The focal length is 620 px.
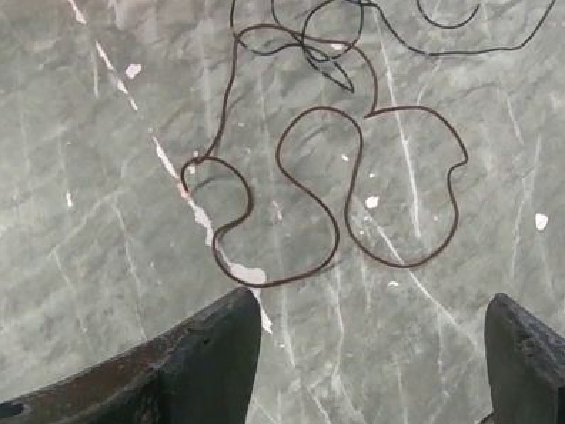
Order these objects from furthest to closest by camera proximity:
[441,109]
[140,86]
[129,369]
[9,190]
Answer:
[441,109], [140,86], [9,190], [129,369]

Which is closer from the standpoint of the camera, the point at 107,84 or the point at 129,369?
the point at 129,369

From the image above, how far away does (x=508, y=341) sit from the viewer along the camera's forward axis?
111 mm

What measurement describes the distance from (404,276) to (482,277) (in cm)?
4.8

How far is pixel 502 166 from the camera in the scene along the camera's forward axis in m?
0.358

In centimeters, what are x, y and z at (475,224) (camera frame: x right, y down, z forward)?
(11.3, 0.7, 34.6)

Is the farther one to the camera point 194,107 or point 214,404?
point 194,107

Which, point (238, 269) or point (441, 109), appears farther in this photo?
point (441, 109)

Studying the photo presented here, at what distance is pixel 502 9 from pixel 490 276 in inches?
6.94

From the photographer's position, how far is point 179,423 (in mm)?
97

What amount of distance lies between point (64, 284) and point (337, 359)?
0.135 metres

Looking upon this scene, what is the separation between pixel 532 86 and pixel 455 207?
0.335 feet

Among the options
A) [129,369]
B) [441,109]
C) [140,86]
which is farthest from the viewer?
[441,109]

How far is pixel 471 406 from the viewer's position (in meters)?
0.321

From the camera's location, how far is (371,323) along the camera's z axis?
12.76 inches

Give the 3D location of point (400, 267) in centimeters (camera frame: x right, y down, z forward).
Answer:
(6.4, 3.0, 32.7)

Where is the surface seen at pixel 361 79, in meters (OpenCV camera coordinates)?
(0.047, -0.077, 0.357)

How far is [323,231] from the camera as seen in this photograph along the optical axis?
1.090ft

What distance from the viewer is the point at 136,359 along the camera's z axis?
0.338 feet

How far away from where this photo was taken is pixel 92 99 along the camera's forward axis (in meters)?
0.332

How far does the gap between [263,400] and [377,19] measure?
0.227m

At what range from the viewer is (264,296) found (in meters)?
0.320

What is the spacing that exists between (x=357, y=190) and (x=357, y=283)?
2.03 inches
